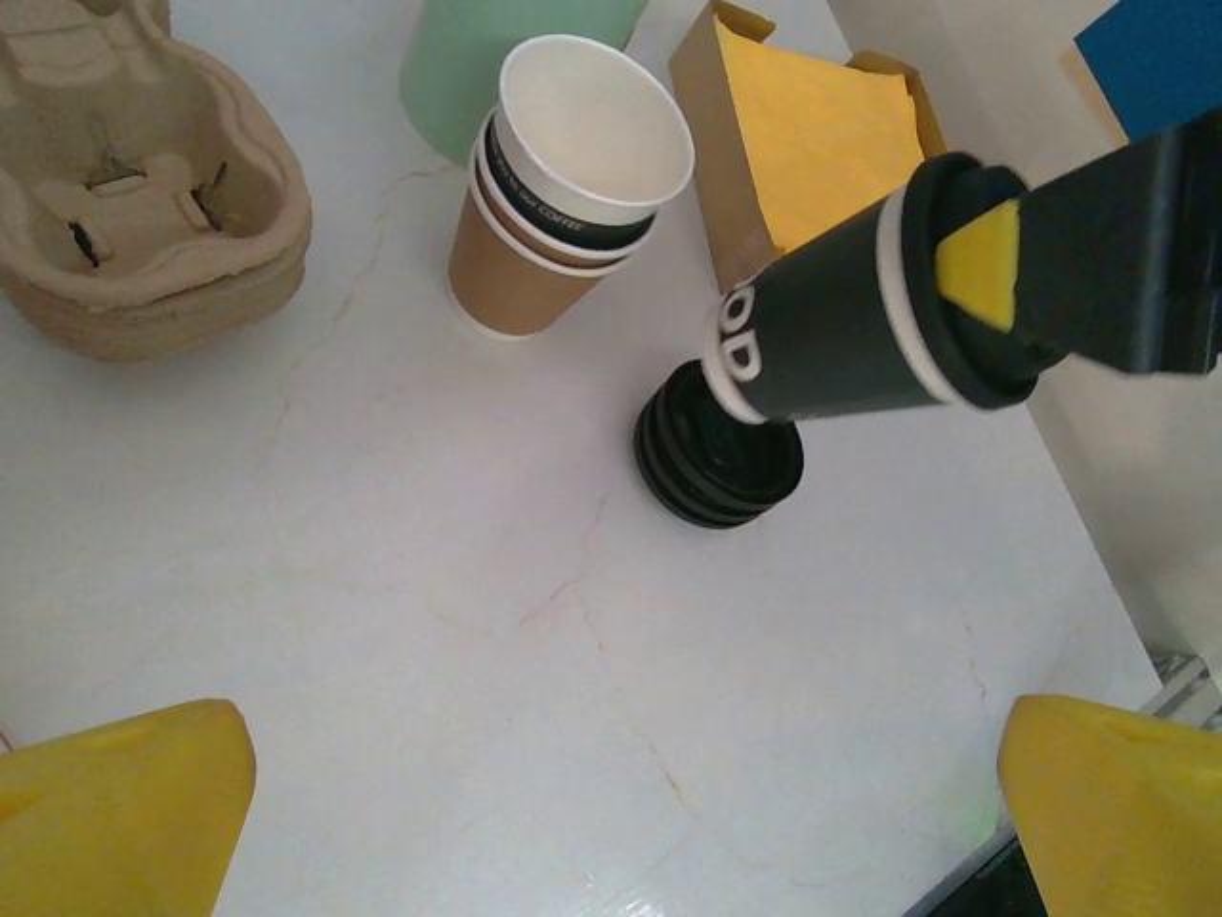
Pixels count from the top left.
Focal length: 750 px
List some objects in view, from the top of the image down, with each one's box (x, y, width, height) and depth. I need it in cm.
1. brown cardboard box: [670, 0, 275, 292]; 47.6 cm
2. light green container: [401, 0, 246, 164]; 38.1 cm
3. blue object: [1077, 0, 145, 141]; 55.3 cm
4. yellow paper: [716, 21, 208, 231]; 54.2 cm
5. stacked paper cup: [449, 34, 246, 306]; 34.0 cm
6. black plastic lid: [901, 153, 136, 258]; 23.6 cm
7. black plastic lid: [930, 166, 137, 231]; 24.3 cm
8. black plastic lid: [634, 361, 170, 166]; 39.0 cm

